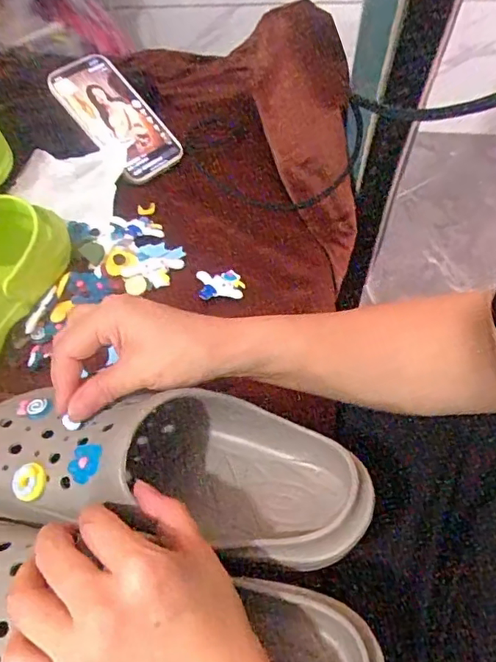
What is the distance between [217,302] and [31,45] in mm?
950

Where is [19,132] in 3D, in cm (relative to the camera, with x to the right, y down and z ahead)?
(-27.2, -23.6, 64.0)

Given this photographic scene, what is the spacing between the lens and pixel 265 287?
1.737ft

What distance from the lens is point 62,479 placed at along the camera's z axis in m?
0.345

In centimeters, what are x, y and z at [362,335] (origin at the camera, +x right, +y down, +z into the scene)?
(8.4, 0.3, 38.9)

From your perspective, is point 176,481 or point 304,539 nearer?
point 304,539

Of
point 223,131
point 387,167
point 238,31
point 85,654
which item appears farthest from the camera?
point 238,31

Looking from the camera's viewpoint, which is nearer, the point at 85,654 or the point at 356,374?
the point at 85,654

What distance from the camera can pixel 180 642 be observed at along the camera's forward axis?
0.793ft

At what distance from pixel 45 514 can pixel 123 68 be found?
60.9cm

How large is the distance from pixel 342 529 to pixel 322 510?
0.107 feet

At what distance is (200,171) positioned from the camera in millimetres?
659

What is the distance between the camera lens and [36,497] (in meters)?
0.349

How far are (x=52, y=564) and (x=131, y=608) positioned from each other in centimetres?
5.0

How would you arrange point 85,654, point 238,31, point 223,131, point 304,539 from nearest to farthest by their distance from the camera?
point 85,654
point 304,539
point 223,131
point 238,31

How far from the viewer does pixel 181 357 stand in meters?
0.347

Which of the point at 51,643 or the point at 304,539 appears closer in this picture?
the point at 51,643

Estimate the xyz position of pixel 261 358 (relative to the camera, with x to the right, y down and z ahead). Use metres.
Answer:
(0.009, 0.019, 0.368)

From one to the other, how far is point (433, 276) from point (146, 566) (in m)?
1.267

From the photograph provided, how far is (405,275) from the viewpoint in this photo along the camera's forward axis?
1.363 metres

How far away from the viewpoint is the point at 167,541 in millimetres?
294

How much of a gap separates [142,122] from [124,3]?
1140 mm

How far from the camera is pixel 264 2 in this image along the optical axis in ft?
5.242
